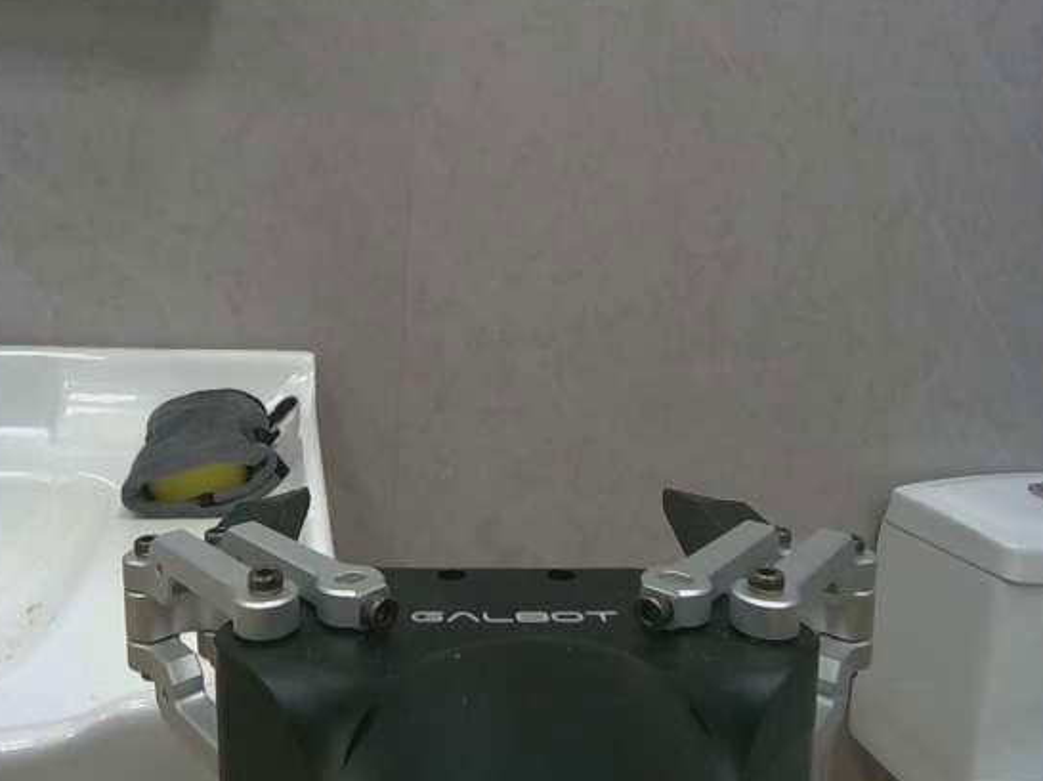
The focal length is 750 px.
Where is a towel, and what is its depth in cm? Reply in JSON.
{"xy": [197, 451], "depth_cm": 50.4}
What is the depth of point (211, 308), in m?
0.695
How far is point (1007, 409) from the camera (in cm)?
91.6
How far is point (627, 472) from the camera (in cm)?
82.4
